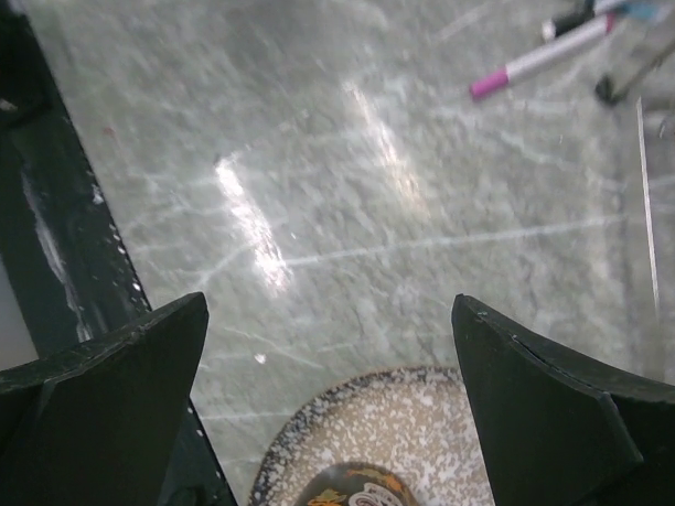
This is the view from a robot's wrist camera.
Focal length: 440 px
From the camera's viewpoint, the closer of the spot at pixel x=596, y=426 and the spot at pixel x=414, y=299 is the spot at pixel x=596, y=426.
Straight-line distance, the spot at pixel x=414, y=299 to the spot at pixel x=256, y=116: 22 centimeters.
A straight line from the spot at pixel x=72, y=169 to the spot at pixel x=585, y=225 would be 47 centimeters long.
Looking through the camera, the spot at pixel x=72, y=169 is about 42 centimeters away.
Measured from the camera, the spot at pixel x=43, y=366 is 9 centimeters away.
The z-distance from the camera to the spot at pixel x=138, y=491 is 10 centimeters.
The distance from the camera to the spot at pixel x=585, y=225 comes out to 34 centimeters.
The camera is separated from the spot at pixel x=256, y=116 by 40 centimeters.
